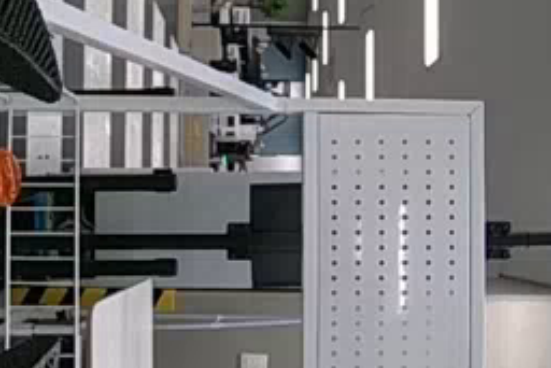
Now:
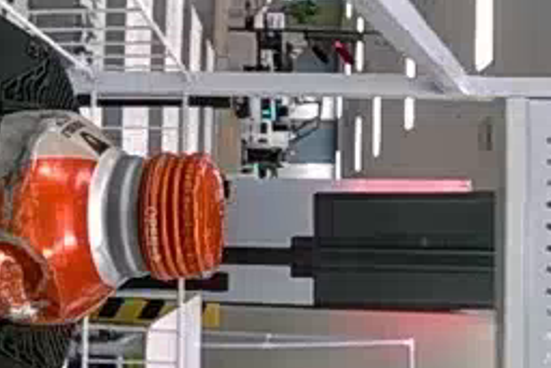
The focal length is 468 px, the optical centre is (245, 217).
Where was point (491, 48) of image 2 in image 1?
[437, 44]
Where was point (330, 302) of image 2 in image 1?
[265, 282]
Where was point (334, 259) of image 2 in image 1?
[266, 243]
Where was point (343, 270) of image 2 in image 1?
[274, 252]
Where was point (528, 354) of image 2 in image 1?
[319, 292]
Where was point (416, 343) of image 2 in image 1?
hidden
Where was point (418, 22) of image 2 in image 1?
[205, 70]
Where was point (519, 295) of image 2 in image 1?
[313, 252]
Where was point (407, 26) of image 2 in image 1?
[191, 75]
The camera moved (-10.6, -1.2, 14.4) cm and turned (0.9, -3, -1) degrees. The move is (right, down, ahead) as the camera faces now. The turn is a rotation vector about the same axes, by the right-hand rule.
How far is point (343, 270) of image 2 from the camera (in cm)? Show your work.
Same point in image 1: (274, 252)
Lens distortion: small
Without the rotation = (274, 252) rotated by (-0.9, 3, 1) degrees = (298, 260)
Parallax in x = 298 - 343 = -45 px
Pixels from centre = 298 - 245 = 53 px
Depth = (focal length * move right - pixels from centre * move ahead) / parallax = (468 * (-10.6) - 53 * 14.4) / (-45) = (-4960.8 - 763.2) / (-45) = -5724 / (-45) = 127.2 cm
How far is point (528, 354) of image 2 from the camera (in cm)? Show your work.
Same point in image 1: (319, 292)
Lens distortion: small
Without the rotation = (319, 292) rotated by (-0.9, 3, 1) degrees = (343, 302)
Parallax in x = 343 - 528 = -185 px
Pixels from centre = 343 - 245 = 98 px
Depth = (focal length * move right - pixels from centre * move ahead) / parallax = (468 * (-10.6) - 98 * 14.4) / (-185) = (-4960.8 - 1411.2) / (-185) = -6372 / (-185) = 34.4 cm
